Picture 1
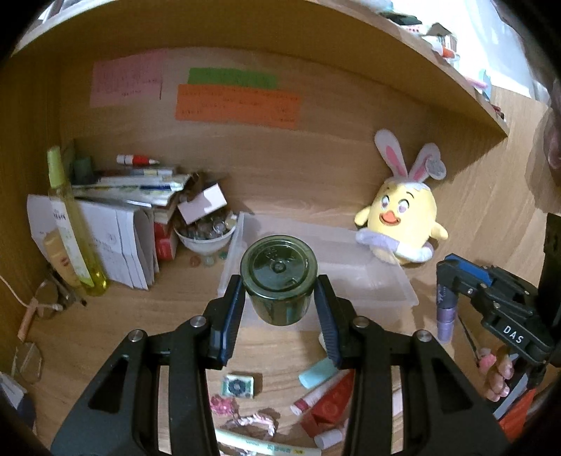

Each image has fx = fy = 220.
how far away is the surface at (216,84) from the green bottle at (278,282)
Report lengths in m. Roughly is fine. about 0.32 m
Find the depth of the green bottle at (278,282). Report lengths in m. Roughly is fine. about 0.11 m
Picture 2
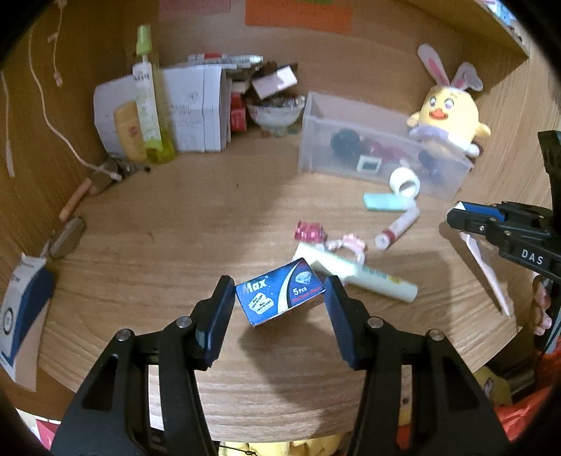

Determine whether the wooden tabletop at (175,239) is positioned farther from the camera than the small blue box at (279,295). yep
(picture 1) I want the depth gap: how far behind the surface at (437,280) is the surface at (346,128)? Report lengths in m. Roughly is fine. about 0.21 m
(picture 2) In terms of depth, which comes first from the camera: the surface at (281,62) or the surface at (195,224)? the surface at (195,224)
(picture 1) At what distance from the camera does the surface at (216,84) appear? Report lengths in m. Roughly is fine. about 0.28 m
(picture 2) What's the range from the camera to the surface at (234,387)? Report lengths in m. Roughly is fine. about 0.11 m
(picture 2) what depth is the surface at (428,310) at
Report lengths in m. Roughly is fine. about 0.15 m
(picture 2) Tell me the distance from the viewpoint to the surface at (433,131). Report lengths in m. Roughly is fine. about 0.31 m
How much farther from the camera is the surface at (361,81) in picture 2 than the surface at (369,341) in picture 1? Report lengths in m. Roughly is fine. 0.30 m
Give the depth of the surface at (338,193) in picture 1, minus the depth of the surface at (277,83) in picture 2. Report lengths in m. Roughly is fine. 0.14 m
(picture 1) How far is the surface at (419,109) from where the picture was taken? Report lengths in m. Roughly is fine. about 0.36 m
